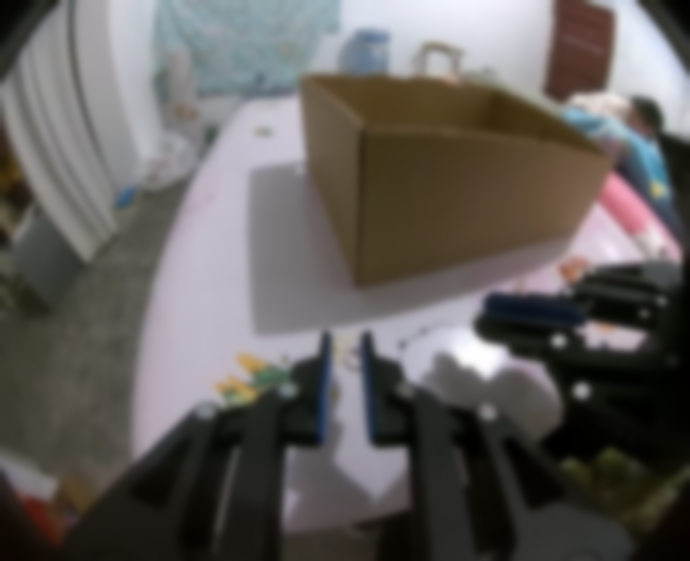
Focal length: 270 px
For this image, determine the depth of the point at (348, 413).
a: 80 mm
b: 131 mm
b
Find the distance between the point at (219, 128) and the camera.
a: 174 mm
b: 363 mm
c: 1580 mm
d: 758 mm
c
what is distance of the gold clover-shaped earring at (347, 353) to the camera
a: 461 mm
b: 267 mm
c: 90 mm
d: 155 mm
d
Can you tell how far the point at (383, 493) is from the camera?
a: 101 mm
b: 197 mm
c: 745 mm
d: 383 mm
a
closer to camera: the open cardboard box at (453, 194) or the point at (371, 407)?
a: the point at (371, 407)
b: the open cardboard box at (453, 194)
a
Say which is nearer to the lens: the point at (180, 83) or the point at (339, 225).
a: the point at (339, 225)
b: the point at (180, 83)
a
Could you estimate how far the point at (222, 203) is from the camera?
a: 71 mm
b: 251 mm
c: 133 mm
b
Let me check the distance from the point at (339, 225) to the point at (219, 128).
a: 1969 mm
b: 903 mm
a
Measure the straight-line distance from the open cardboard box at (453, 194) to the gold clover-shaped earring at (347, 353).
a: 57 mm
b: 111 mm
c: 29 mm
b
